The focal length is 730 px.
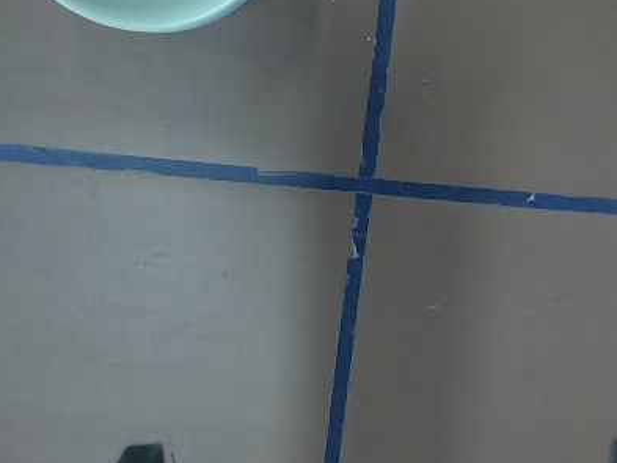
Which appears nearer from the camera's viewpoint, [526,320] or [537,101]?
[537,101]

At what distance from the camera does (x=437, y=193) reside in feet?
1.43

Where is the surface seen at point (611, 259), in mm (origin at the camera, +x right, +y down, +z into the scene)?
(188, 17, 448)

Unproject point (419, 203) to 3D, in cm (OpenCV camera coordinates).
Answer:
(6.7, -1.7, 43.7)

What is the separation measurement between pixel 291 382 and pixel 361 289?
76mm

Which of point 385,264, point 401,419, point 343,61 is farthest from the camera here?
point 401,419

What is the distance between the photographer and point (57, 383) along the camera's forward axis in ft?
1.53

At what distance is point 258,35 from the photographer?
40.9 cm

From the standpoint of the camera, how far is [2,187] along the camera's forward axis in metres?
0.43

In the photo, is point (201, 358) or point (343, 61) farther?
point (201, 358)

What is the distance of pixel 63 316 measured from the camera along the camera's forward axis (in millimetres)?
454

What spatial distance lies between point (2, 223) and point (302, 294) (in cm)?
18.4

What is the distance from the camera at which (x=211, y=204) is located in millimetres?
436

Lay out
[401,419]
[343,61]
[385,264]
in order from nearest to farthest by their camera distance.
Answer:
[343,61] → [385,264] → [401,419]

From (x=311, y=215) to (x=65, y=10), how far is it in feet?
0.60

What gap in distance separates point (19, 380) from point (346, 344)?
20.6 cm

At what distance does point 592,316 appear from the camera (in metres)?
0.46

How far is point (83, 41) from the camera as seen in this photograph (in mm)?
410

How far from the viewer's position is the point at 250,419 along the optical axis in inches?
18.71

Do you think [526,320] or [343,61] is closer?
[343,61]

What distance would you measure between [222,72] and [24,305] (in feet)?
0.62

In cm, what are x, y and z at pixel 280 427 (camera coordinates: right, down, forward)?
(-1.8, 12.6, 47.7)

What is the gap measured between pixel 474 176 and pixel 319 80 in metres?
0.11
